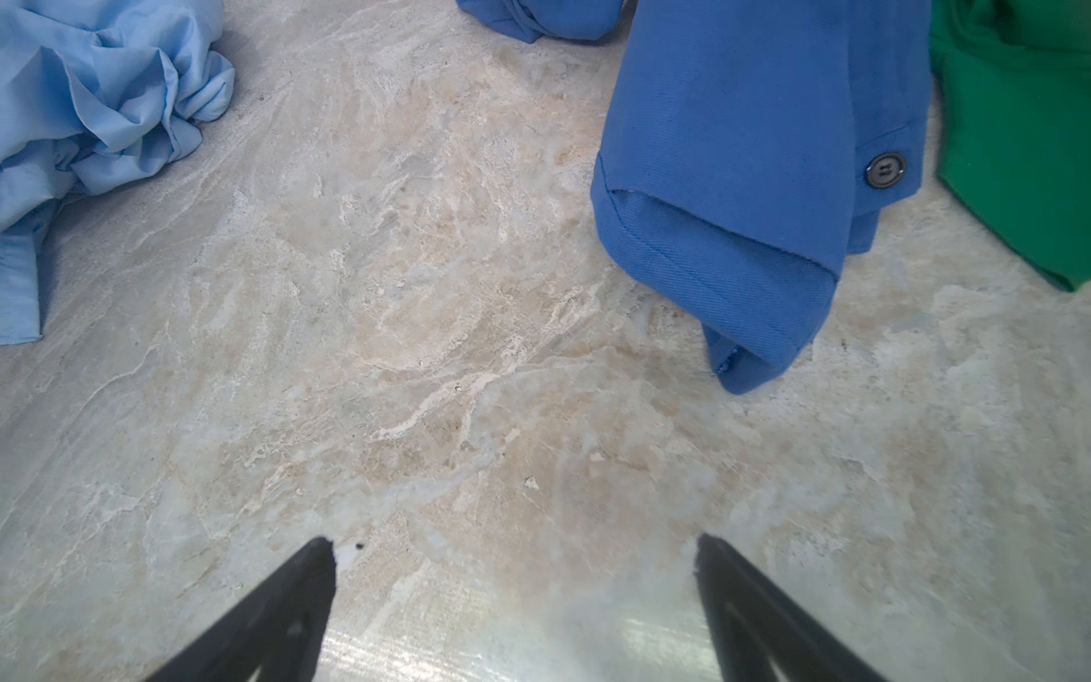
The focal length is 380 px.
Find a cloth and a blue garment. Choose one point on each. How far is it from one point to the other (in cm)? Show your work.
Cloth: pixel (111, 72), depth ≈ 33.4 cm
Blue garment: pixel (763, 95), depth ≈ 19.5 cm
Gap across the image ≈ 49.3 cm
Depth gap = 33.4 − 19.5 = 13.9 cm
Straight-line distance = √(gap across the image² + depth gap²) = √(49.3² + 13.9²) = 51.2 cm
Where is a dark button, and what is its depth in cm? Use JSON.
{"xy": [888, 164], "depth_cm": 23.6}
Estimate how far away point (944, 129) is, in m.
0.265
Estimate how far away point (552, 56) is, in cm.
34.8
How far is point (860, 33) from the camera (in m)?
0.213
